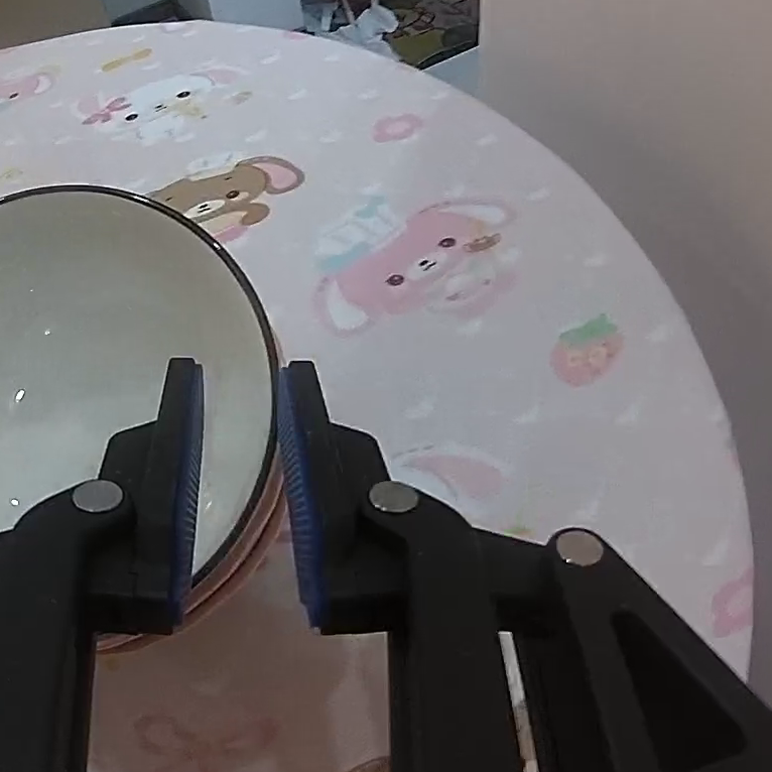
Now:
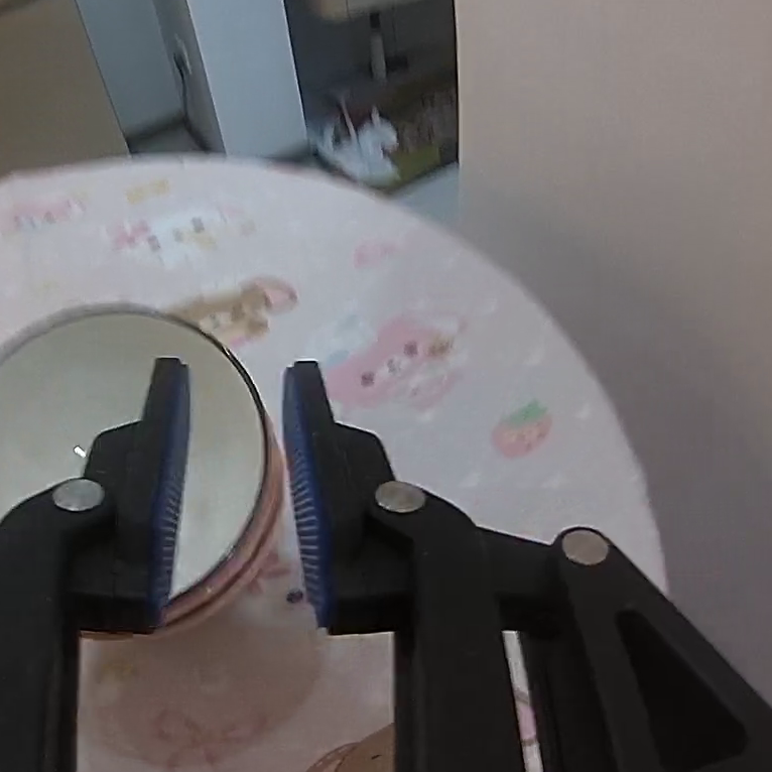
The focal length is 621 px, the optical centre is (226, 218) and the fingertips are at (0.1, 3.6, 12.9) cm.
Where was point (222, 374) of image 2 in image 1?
[207, 279]
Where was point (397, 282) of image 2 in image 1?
[427, 162]
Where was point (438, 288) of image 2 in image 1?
[477, 170]
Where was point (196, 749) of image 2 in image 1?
[188, 763]
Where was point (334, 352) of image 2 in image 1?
[353, 245]
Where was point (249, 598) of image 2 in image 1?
[259, 574]
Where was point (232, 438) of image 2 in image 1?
[223, 376]
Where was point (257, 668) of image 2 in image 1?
[262, 663]
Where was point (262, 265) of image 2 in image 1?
[261, 140]
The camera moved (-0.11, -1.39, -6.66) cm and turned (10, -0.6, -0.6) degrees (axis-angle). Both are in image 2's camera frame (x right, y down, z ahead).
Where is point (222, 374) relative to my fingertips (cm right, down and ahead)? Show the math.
Match in image 1: (207, 279)
Lens distortion: too large to triangulate
Depth by eye ~ 21.2 cm
Right of the camera = (x - centre x) * depth / focal length = (222 - 226) * 21.2 / 621 = -0.1 cm
Down from the camera = (y - centre y) * depth / focal length = (374 - 218) * 21.2 / 621 = 5.3 cm
From the fingertips = (right, down, depth) - fingertips = (-0.1, 5.3, 21.2) - (0.1, 3.6, 12.9) = (-0.2, 1.7, 8.3) cm
Between the fingers? no
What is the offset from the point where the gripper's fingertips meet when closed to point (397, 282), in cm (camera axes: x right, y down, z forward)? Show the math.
Match in image 1: (427, 162)
Lens distortion: small
With the camera's turn undone = (427, 162) rotated by (-10, 0.6, 0.6) degrees = (434, 273)
Parallax in x = 434 - 397 = 37 px
Pixels from centre = 434 - 226 = 208 px
Depth = (focal length * move right - pixels from centre * move ahead) / parallax = (621 * (-0.11) - 208 * (-6.66)) / 37 = (-68.31 - (-1385.28)) / 37 = 1316.97 / 37 = 35.6 cm
Right of the camera ~ 10.1 cm
Down from the camera ~ 3.8 cm
From the fingertips = (right, down, depth) - fingertips = (10.1, 3.8, 35.6) - (0.1, 3.6, 12.9) = (10.0, 0.2, 22.7) cm
Between the fingers? no
